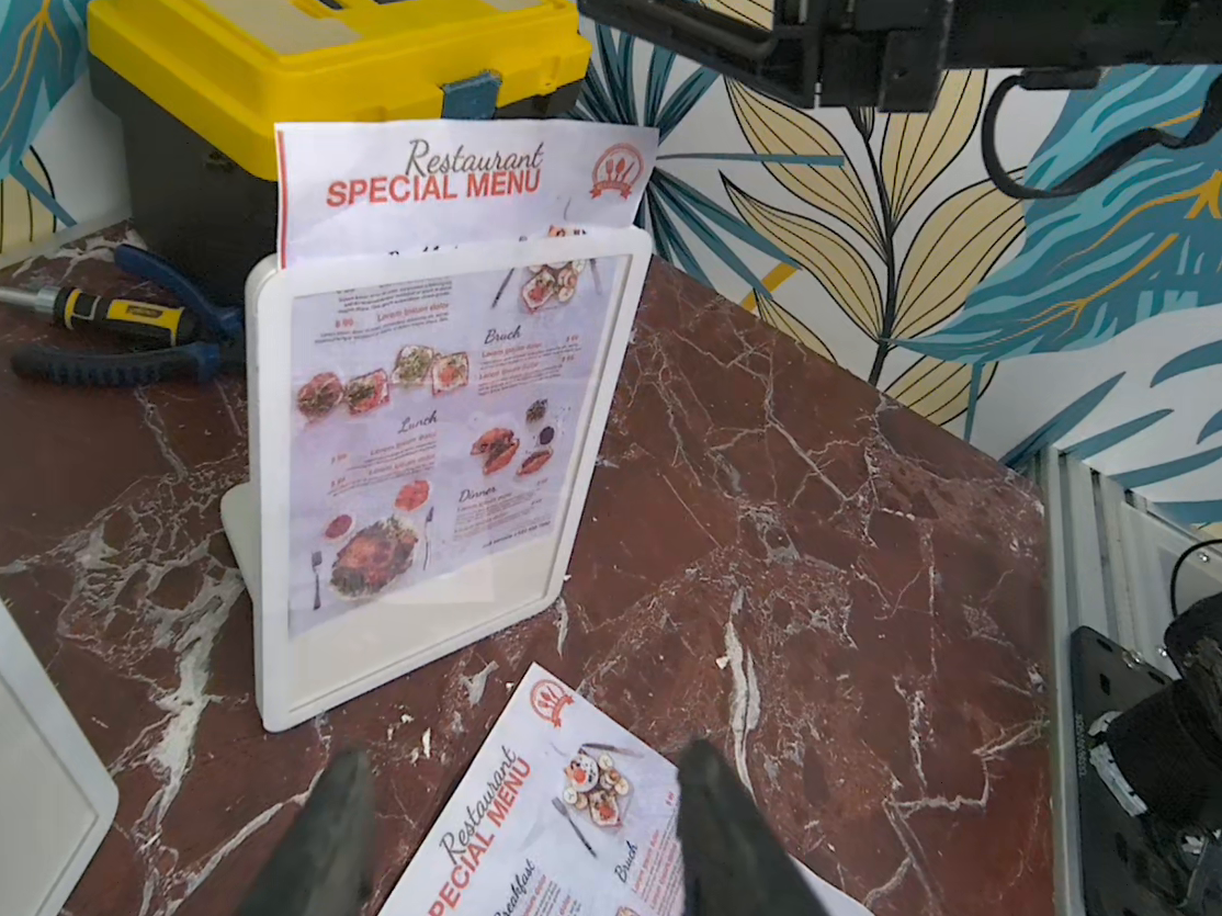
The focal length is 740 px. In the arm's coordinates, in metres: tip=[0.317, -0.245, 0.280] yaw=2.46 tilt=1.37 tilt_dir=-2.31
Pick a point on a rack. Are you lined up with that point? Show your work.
Rack: pixel (271, 519)
Spot straight below the gripper: below the picture
Offset right in the picture ~ -0.057 m
Offset up in the picture ~ 0.135 m
Picture right, in the arm's axes = (cos(yaw), sin(yaw)) = (cos(2.46), sin(2.46)) = (-0.777, 0.630)
Picture up, in the arm's axes = (-sin(yaw), cos(yaw)) = (-0.630, -0.777)
Move = offset right * picture right + offset up * picture up = -0.057 * (-0.777, 0.630) + 0.135 * (-0.630, -0.777) = (-0.041, -0.141) m
Target = tip + move = (0.317, -0.245) + (-0.041, -0.141) = (0.276, -0.386) m
Length of the move = sqrt((-0.041)**2 + (-0.141)**2) = 0.147 m
Lined up (within 0.02 m)? 0.147 >= 0.02, so no
